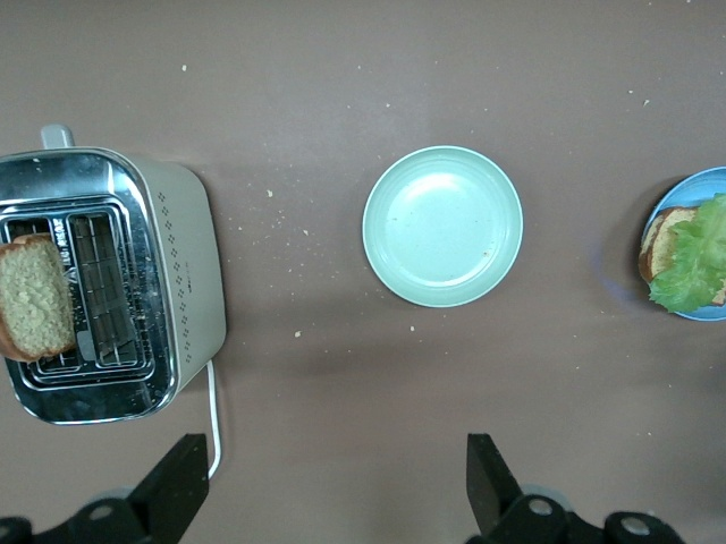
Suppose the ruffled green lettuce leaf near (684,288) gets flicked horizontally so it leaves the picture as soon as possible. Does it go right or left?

Right

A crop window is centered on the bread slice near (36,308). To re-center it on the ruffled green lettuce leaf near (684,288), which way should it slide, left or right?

Right

